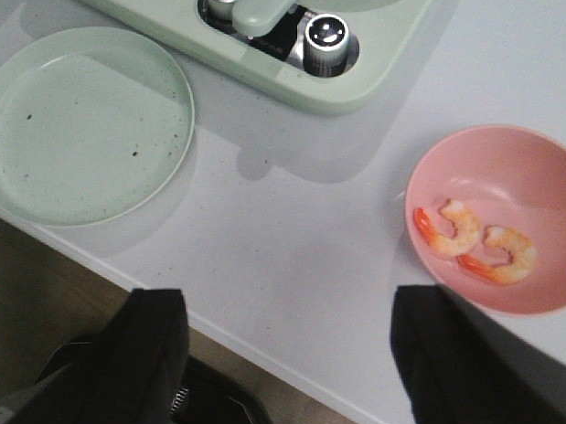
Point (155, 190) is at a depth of 13.7 inches.
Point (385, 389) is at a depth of 12.9 inches.
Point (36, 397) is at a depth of 3.1 inches.
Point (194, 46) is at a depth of 13.8 inches.
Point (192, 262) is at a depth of 13.9 inches.
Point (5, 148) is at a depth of 15.0 inches.
